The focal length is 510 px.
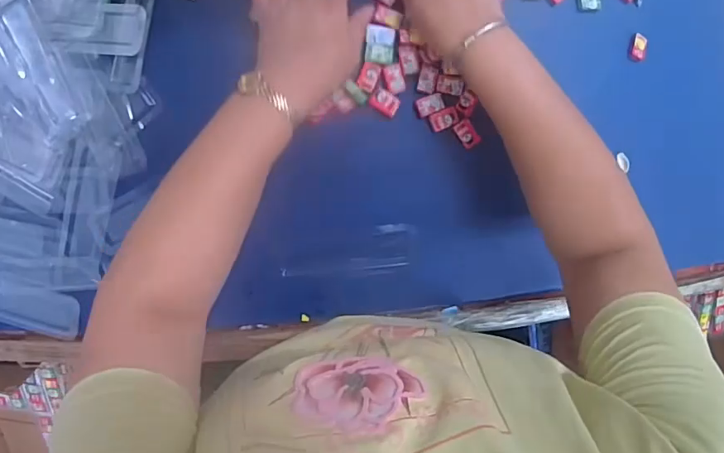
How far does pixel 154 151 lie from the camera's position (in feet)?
1.486

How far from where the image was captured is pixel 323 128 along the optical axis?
1.506 feet

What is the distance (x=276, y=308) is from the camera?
0.497 m

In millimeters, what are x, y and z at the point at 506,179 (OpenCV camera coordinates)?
(144, -45, 490)

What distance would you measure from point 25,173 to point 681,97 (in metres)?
0.699

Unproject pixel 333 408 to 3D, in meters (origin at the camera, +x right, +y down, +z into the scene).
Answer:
(-0.014, 0.102, 0.275)

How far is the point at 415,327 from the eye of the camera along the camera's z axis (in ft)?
1.281

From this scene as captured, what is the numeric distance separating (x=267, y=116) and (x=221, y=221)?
0.086 meters

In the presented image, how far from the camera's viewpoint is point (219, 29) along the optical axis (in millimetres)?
457

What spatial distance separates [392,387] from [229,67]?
1.158 ft

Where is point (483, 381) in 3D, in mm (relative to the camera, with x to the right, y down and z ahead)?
(73, 90, 283)

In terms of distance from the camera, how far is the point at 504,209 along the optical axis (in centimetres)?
49.5

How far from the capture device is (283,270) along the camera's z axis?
1.602ft

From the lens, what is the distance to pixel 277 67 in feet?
1.258

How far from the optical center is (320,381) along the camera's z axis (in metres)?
0.298

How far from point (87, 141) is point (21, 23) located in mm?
129

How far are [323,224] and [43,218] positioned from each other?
0.281 meters

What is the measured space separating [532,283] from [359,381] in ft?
0.958

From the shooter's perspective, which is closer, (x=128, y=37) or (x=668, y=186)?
(x=128, y=37)

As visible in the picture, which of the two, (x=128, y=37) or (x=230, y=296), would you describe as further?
(x=230, y=296)
